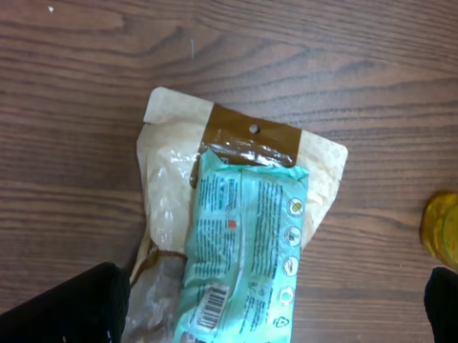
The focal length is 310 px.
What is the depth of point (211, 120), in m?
0.219
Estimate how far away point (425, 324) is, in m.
0.289
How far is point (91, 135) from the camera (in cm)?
21.7
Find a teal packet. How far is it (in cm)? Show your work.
Position in the image: (235, 310)
Edge pixels: (187, 245), (298, 260)
Apparent size = √((298 - 187)² + (260 - 245)²) = 112 px
Actual size ≈ 7.3 cm
Distance = focal length × actual size / apparent size = 310 × 7.3 / 112 = 20.2 cm
